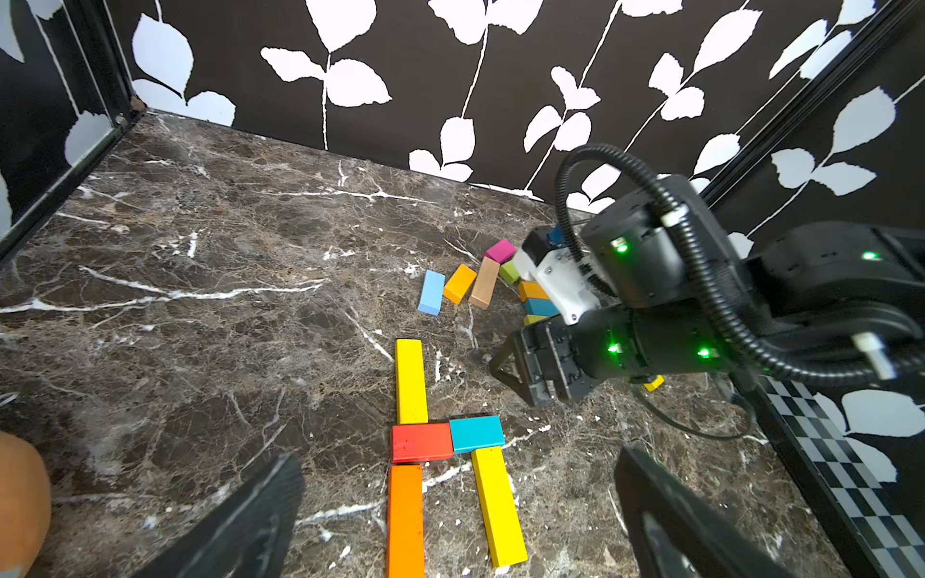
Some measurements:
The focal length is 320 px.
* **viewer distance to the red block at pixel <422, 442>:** 31.9 centimetres
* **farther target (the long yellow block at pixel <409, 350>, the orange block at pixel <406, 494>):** the long yellow block
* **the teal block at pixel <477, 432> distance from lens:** 34.4 centimetres
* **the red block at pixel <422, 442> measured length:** 6.0 centimetres
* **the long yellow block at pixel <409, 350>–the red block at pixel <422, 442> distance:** 9.5 centimetres
